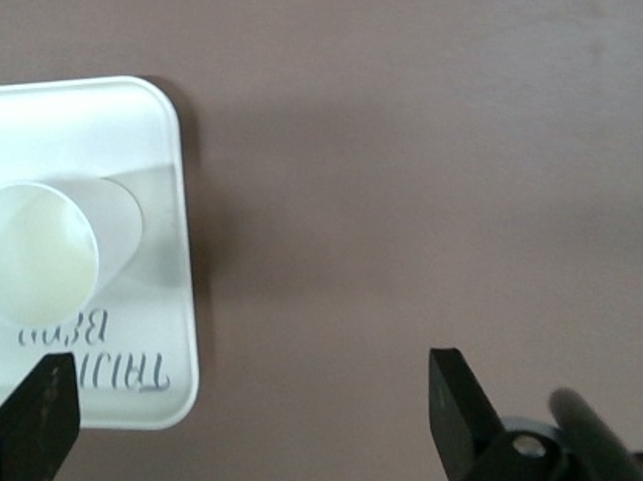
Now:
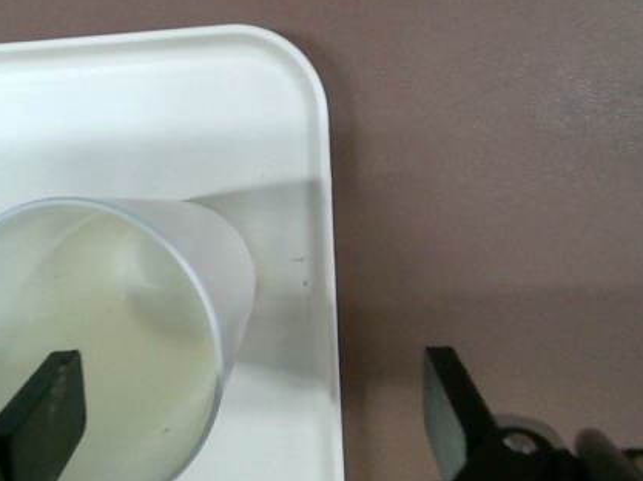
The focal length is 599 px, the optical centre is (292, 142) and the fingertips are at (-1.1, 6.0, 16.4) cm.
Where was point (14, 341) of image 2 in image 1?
out of view
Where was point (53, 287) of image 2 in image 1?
[19, 231]
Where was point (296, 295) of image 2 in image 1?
[167, 231]
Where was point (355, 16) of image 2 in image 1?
[196, 68]
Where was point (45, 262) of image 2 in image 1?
[14, 218]
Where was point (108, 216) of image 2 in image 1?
[50, 192]
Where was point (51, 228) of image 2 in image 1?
[17, 199]
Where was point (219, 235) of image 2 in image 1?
[119, 199]
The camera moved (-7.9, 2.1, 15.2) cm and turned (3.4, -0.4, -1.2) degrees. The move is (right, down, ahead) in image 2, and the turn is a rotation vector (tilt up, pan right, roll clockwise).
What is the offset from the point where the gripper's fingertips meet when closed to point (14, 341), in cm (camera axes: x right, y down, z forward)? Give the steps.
Match in image 1: out of view, so can't triangulate
Depth ~ 17.6 cm
Right of the camera = (x - centre x) * depth / focal length = (14 - 292) * 17.6 / 599 = -8.2 cm
Down from the camera = (y - centre y) * depth / focal length = (341 - 142) * 17.6 / 599 = 5.8 cm
From the fingertips = (right, down, depth) - fingertips = (-8.2, 5.8, 17.6) - (-1.1, 6.0, 16.4) = (-7.1, -0.2, 1.2) cm
If I closed now, would that point be between the fingertips? no
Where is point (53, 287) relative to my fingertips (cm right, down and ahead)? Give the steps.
Match in image 1: (19, 231)
Lens distortion: small, but the parallax is too slight for a reliable depth
Depth ~ 19.3 cm
Right of the camera = (x - centre x) * depth / focal length = (53 - 292) * 19.3 / 599 = -7.7 cm
Down from the camera = (y - centre y) * depth / focal length = (287 - 142) * 19.3 / 599 = 4.7 cm
From the fingertips = (right, down, depth) - fingertips = (-7.7, 4.7, 19.3) - (-1.1, 6.0, 16.4) = (-6.6, -1.3, 2.9) cm
If I closed now, would that point be between the fingertips? no
